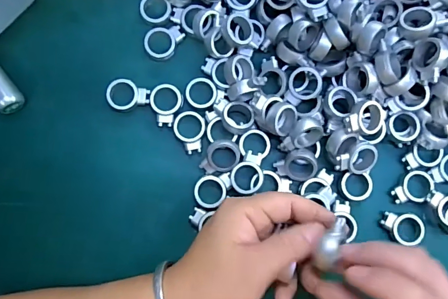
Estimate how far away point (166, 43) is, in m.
0.319
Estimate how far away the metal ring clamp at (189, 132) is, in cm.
31.5
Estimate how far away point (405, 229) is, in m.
0.310
